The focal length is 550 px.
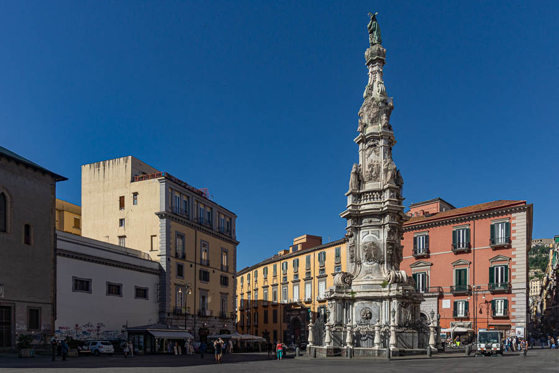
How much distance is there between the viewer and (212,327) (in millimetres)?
58750

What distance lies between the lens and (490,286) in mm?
51719

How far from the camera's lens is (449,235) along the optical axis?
5684cm

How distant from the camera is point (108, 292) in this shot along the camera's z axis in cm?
4503

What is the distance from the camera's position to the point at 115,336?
45.0 m

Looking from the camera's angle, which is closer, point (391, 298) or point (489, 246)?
point (391, 298)

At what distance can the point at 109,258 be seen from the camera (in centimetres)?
4531

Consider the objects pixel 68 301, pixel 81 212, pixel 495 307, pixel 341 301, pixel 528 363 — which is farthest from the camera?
pixel 81 212

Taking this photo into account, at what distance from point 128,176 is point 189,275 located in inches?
464

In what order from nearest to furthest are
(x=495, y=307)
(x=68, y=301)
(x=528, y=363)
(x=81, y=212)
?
(x=528, y=363), (x=68, y=301), (x=495, y=307), (x=81, y=212)

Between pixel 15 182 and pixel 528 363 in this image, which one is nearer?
pixel 528 363

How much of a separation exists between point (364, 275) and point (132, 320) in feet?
77.0

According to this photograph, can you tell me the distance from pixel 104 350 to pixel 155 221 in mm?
16010

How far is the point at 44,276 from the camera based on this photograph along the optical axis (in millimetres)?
37281

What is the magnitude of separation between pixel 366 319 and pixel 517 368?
385 inches

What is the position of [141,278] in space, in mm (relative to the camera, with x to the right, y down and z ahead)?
(-12427, 8294, 49125)

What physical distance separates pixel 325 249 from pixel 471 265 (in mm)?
21973

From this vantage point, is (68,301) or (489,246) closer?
(68,301)

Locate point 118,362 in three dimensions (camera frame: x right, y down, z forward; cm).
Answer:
(-880, 965, 2995)

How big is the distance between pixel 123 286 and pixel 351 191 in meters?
22.8

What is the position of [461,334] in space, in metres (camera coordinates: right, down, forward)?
(17.39, 14.13, 52.12)

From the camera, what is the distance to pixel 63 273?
131 feet

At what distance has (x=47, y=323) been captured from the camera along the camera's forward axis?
36938mm
